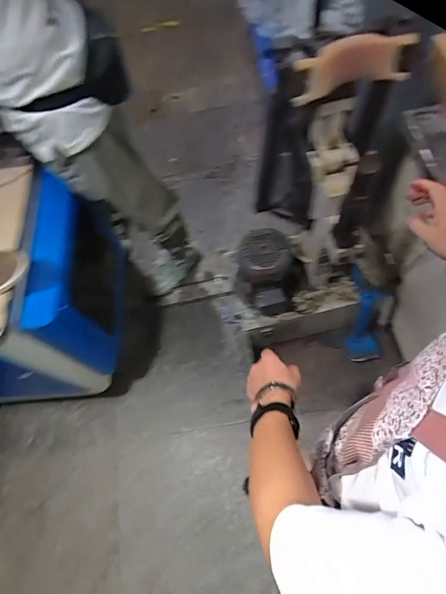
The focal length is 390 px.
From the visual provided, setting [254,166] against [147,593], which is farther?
[254,166]

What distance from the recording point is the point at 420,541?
223 millimetres

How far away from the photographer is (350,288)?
126.1 centimetres

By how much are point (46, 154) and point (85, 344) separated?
0.499 m

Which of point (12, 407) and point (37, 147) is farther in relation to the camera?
point (12, 407)

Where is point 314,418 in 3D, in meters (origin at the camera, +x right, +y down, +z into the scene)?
(0.318, 0.424, 1.355)

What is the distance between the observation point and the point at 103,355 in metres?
1.181

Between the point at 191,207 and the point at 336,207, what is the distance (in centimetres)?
97.6

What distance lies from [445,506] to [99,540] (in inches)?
52.16

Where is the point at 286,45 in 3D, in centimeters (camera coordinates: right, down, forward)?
(10.9, -43.2, 66.4)

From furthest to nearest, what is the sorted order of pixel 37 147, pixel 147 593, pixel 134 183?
1. pixel 147 593
2. pixel 134 183
3. pixel 37 147

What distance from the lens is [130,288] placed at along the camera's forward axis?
160.0 centimetres

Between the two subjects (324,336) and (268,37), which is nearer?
(324,336)

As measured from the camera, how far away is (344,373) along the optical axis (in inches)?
54.58

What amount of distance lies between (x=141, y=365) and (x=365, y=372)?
32.60 inches

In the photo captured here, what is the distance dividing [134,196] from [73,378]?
21.47 inches

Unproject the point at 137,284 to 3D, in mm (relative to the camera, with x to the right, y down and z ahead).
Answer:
(-362, -54, 1632)

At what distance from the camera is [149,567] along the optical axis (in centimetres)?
121.8

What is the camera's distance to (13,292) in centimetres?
81.9

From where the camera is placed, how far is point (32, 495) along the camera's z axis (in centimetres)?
136.7

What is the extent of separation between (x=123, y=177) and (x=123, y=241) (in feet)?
2.172

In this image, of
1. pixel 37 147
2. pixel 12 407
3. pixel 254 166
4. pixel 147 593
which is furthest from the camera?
pixel 254 166

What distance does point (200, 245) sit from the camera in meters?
1.614
